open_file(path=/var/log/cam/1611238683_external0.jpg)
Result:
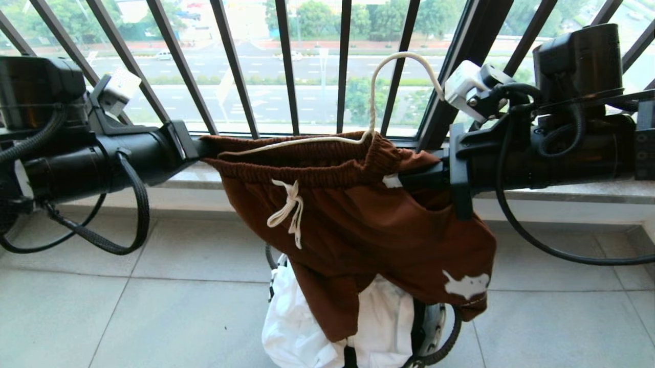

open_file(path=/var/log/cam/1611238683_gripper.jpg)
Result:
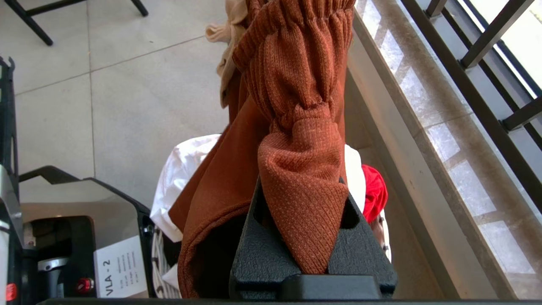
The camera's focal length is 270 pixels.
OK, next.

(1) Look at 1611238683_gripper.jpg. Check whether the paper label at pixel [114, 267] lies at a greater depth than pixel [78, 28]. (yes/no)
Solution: no
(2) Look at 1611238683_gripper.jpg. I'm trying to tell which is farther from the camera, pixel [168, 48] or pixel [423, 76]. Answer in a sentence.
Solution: Of pixel [168, 48] and pixel [423, 76], the one with the larger depth is pixel [168, 48].
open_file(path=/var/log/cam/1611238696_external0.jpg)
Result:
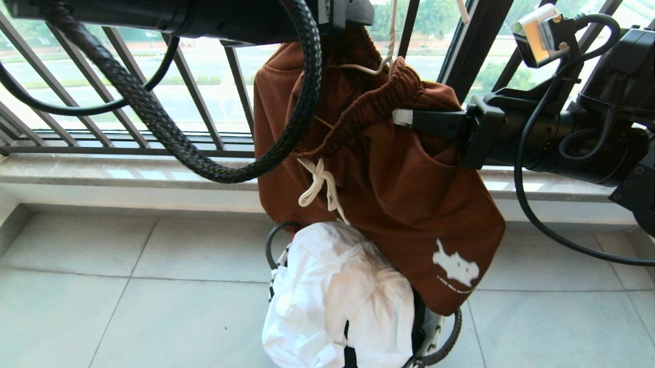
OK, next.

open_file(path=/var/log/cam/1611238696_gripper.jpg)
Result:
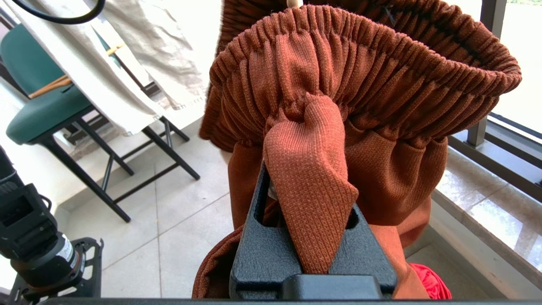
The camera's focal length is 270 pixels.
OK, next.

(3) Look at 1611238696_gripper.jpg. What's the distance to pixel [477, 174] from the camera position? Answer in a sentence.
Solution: The z-distance from the camera to pixel [477, 174] is 537 millimetres.
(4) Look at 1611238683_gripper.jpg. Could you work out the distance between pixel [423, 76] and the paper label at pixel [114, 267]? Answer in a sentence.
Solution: The Euclidean distance from pixel [423, 76] to the paper label at pixel [114, 267] measures 707 millimetres.
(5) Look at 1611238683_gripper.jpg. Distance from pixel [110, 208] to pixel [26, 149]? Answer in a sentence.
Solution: In the real scene, pixel [26, 149] and pixel [110, 208] are separated by 647 millimetres, point to point.
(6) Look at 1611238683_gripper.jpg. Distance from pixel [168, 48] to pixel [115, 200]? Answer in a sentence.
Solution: A string stretched from pixel [115, 200] to pixel [168, 48] would measure 702 millimetres.
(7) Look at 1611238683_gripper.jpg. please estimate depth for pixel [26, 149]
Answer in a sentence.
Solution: In camera coordinates, pixel [26, 149] has a depth of 934 millimetres.
